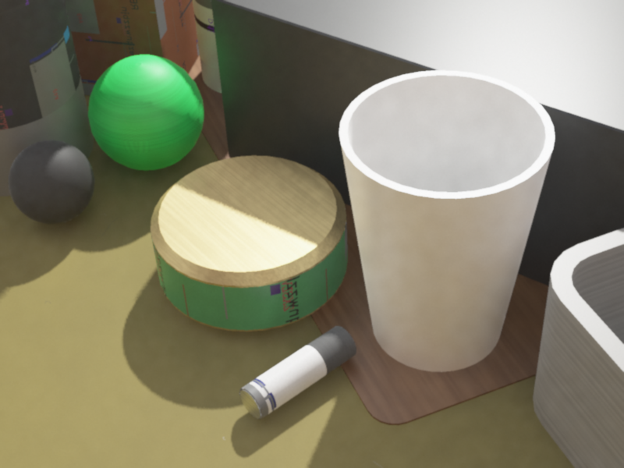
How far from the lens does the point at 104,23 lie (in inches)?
22.49

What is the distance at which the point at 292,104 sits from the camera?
1.670 ft

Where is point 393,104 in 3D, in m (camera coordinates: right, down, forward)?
(0.032, -0.050, 0.429)

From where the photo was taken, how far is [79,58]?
59.1 cm

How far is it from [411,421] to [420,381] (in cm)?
2.0

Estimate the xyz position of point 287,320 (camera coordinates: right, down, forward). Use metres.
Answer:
(-0.010, 0.036, 0.463)

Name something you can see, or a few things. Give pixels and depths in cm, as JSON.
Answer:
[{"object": "ball", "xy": [146, 112], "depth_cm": 51.7}, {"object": "battery", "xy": [297, 372], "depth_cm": 43.3}]

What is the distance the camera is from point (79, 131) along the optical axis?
0.55m

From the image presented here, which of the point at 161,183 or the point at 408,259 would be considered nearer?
the point at 408,259

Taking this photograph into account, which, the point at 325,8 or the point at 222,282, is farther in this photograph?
the point at 325,8

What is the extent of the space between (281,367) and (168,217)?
0.286ft

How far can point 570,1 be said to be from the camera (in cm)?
48.3

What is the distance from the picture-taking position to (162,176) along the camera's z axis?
553mm

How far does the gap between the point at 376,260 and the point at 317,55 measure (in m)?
0.11

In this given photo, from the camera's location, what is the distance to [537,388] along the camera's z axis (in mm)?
422

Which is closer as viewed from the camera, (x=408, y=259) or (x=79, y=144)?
(x=408, y=259)

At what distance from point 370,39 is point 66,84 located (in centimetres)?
15.8

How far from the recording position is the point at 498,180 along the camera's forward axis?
1.447 feet
